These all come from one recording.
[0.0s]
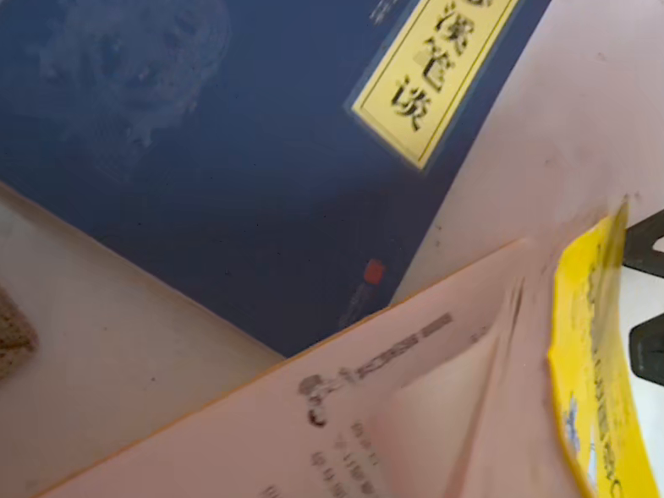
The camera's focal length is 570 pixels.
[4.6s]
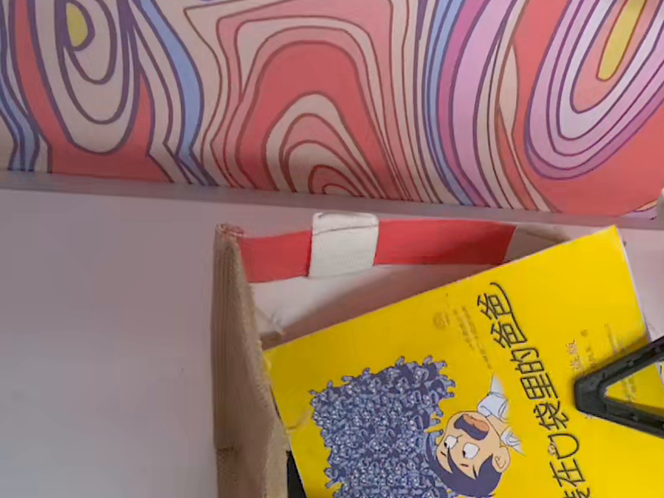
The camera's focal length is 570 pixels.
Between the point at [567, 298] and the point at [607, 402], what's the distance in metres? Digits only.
0.056

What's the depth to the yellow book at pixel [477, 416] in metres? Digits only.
0.300

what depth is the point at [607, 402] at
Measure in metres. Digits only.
0.259

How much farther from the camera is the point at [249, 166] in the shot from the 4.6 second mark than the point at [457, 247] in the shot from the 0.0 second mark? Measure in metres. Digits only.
0.437

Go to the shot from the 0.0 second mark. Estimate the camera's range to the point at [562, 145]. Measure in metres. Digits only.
0.257

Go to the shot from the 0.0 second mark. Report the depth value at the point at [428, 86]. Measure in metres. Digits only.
0.219

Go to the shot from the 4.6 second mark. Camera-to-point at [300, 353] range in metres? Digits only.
0.351

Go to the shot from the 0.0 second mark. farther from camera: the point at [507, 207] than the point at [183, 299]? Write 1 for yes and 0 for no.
1

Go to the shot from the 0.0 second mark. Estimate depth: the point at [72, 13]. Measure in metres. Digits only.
0.183

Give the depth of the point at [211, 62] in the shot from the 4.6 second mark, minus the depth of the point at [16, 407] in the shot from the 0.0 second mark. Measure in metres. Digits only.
0.409

